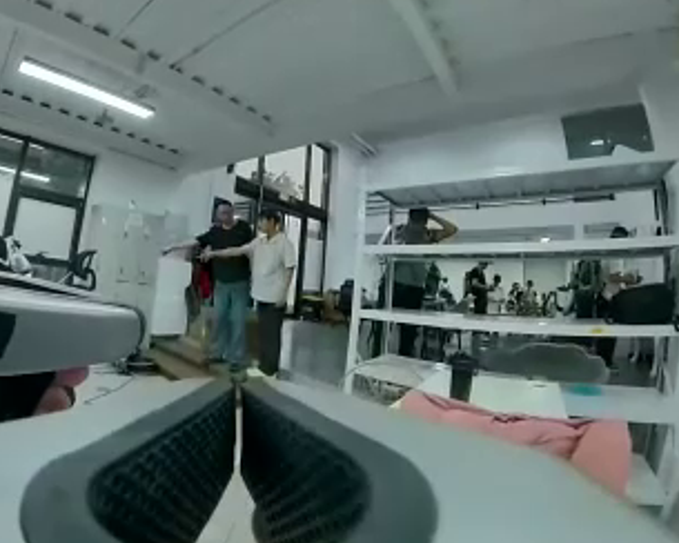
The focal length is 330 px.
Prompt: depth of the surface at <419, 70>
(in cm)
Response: Somewhere near 261.3 cm.

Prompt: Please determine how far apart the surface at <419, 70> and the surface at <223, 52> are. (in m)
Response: About 1.660 m, straight-line.

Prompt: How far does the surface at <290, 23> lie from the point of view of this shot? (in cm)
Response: That's 198.9 cm.

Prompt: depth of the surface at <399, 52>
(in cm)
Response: It's roughly 238.3 cm from the lens.

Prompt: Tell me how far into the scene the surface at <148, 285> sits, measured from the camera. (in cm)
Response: It's 393.3 cm away.

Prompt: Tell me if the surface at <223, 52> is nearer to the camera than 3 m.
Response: yes

